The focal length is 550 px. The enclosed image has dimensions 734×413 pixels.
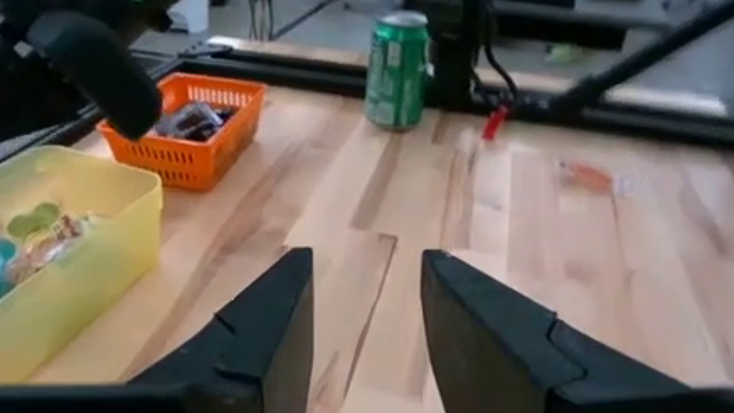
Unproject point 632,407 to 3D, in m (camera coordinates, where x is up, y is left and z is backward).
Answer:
(-0.017, -0.022, -0.049)

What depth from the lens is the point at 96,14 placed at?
266 millimetres

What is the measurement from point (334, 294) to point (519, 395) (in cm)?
33.3

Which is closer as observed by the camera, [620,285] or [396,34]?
[620,285]

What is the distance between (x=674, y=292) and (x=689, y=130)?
0.985ft

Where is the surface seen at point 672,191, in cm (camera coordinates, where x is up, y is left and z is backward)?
(1.6, -29.6, -55.7)

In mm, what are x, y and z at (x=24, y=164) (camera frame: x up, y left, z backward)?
(33, 269, -402)

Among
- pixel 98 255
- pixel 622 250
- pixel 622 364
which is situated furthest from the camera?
pixel 622 250

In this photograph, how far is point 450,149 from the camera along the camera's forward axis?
60.2cm

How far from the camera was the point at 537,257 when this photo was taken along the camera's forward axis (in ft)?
1.485

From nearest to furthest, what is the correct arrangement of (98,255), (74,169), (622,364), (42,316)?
(622,364) < (42,316) < (98,255) < (74,169)

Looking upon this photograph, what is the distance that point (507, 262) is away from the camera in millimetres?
443

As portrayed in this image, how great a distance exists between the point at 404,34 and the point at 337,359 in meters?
0.360

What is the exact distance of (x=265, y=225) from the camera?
459 millimetres

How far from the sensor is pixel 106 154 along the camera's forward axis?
1.764ft

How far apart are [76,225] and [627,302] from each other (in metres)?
0.407

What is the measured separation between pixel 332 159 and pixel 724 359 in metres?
0.359

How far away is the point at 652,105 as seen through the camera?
70.2cm

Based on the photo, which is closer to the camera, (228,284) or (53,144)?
(228,284)

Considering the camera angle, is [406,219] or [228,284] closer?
[228,284]

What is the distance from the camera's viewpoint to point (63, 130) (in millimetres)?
538

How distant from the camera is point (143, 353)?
1.099 feet

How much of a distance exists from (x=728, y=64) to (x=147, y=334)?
3.718m
